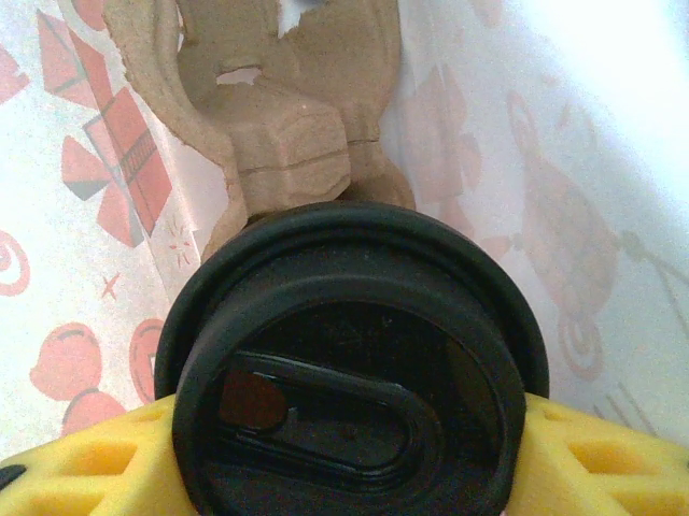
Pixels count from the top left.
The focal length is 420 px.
Please tell me whether the point at (424, 377) or the point at (121, 382) is farther from the camera.
a) the point at (424, 377) b) the point at (121, 382)
b
I'd like to know the distance between the point at (424, 377) and the brown tray at (291, 140).
a) 0.15 meters b) 0.10 meters c) 0.04 meters d) 0.06 meters
b
depth of the brown tray at (291, 140) relative to the point at (125, 485), how much more
a) 0.18 meters b) 0.87 meters c) 0.08 meters d) 0.40 meters
c
Estimate how far from the lens the point at (348, 249) is.
a) 0.08 meters b) 0.17 meters
a
the depth at the point at (420, 346)?
a) 0.05 meters b) 0.08 meters
b
Tell me how far into the scene the point at (126, 116) sits, measured from the camera.
a) 0.17 meters b) 0.35 meters
a
